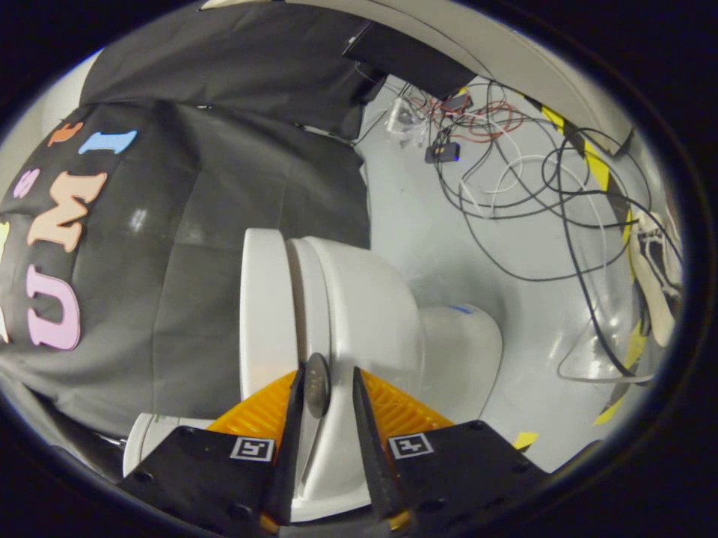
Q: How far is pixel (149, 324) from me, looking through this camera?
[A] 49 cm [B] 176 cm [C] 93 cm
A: [A] 49 cm
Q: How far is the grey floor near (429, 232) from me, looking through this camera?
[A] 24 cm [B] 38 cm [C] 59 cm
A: [C] 59 cm
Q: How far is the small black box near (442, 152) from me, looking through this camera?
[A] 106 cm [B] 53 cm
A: [B] 53 cm
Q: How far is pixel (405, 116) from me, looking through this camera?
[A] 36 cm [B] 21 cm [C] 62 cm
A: [C] 62 cm
